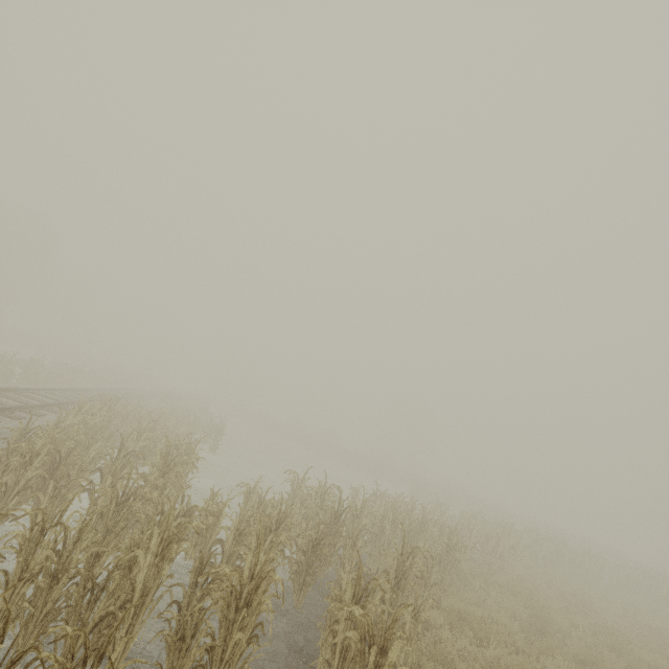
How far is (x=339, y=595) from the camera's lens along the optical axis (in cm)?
488

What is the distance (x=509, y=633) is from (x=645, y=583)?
69.4 ft

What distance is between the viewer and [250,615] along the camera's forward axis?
12.9 ft

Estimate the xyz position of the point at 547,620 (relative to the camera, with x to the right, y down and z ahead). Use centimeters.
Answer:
(626, 841, 984)

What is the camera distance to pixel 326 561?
850 cm

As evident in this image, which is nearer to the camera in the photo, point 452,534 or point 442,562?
point 442,562

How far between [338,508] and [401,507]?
267 inches

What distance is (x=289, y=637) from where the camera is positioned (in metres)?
5.76

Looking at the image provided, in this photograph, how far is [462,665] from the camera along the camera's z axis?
5988 mm

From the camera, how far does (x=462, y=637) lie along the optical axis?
7.15 meters

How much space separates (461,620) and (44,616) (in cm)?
841

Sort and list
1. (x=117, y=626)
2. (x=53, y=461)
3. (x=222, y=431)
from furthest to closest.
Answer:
(x=222, y=431) > (x=53, y=461) > (x=117, y=626)

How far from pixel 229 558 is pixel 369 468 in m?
31.9

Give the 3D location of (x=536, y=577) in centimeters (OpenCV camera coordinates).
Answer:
(949, 1140, 1570)

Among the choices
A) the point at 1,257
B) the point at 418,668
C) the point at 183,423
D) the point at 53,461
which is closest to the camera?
the point at 418,668

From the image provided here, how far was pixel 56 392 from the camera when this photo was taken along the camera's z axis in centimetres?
1588

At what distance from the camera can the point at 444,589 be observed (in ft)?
31.8

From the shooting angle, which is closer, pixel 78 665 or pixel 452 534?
pixel 78 665

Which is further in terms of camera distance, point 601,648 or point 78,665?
point 601,648
